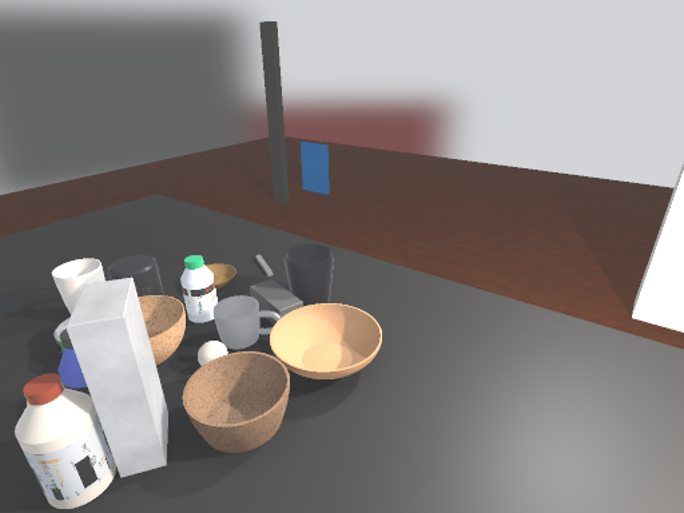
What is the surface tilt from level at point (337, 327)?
around 39°
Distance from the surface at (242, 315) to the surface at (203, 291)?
around 8 centimetres
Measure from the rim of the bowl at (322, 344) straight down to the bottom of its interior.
around 5 centimetres
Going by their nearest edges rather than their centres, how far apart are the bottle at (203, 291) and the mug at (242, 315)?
around 4 centimetres
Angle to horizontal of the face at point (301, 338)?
around 36°
